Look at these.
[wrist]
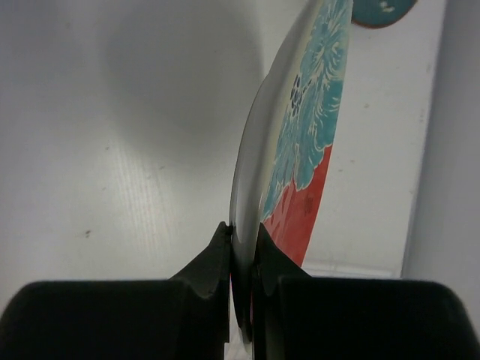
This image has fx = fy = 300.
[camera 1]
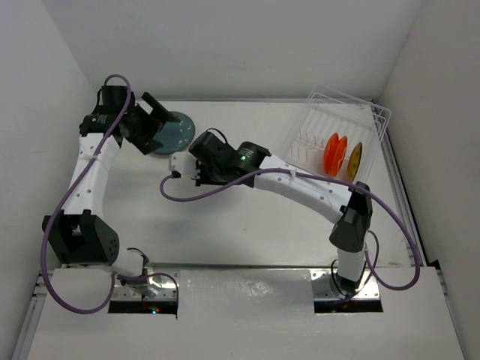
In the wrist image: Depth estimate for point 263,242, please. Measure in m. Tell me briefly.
0.111 m.
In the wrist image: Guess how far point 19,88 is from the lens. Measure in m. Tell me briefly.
Maybe 0.258 m.
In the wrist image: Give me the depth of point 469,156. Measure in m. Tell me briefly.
It's roughly 0.526 m from the lens.
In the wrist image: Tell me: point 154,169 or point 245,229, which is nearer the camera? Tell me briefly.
It looks like point 245,229 is nearer.
